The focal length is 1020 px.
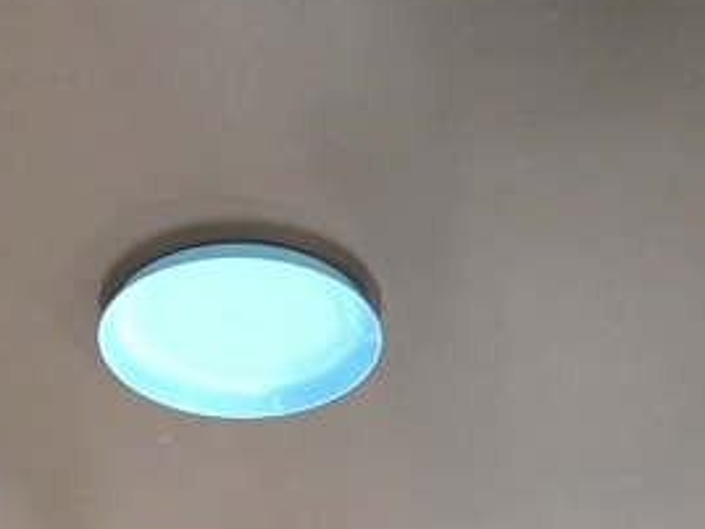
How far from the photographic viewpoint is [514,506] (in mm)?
919

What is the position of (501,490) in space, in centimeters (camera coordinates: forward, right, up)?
(89.4, 12.9, -19.9)

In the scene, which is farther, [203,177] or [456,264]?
[456,264]

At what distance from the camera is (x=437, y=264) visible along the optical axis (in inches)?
25.19

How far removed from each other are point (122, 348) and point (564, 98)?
0.329m

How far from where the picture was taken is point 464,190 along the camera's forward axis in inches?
23.17

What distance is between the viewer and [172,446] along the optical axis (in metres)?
0.811

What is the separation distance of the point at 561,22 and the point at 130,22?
0.668 ft

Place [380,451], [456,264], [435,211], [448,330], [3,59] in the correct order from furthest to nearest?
[380,451]
[448,330]
[456,264]
[435,211]
[3,59]

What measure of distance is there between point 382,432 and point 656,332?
0.224m

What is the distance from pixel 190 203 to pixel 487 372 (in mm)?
269

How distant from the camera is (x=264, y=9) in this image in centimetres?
48.3

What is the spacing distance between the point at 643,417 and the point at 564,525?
0.658 ft

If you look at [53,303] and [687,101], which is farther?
[53,303]

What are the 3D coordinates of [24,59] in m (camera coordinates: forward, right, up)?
(0.498, -0.161, 0.101)

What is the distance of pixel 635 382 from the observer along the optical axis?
75.9cm

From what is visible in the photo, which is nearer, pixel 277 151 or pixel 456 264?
pixel 277 151

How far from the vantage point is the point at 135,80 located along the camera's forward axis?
1.679 feet

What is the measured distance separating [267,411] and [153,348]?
0.100m

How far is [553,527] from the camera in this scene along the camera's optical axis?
95.8cm

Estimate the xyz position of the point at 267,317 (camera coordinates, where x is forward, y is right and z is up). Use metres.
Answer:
(0.672, -0.057, -0.035)

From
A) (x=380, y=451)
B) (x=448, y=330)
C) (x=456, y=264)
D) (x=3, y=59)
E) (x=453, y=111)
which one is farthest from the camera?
(x=380, y=451)

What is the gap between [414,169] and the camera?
22.56 inches
